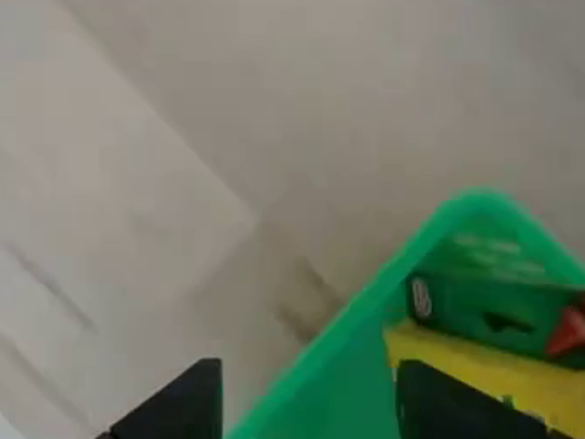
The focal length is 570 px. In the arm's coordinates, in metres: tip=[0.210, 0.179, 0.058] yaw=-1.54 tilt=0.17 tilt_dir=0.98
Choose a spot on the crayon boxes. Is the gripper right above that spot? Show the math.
Crayon boxes: pixel (528, 370)
Spot straight below the gripper: (322, 354)
Gap right in the picture ≈ 0.046 m
Gap up in the picture ≈ -0.003 m
Picture right, in the arm's axes = (cos(yaw), sin(yaw)) = (cos(-1.54), sin(-1.54)) = (0.031, -1.000)
Picture up, in the arm's axes = (-sin(yaw), cos(yaw)) = (1.000, 0.031)
Move = gap right × picture right + gap up × picture up = 0.046 × (0.031, -1.000) + (-0.003) × (1.000, 0.031) = (-0.002, -0.046) m
Goal = tip + move = (0.210, 0.179) + (-0.002, -0.046) = (0.208, 0.133) m
Length of the move = √((-0.002)² + (-0.046)²) = 0.046 m
Lined up (within 0.02 m)? 0.046 ≥ 0.02, so no
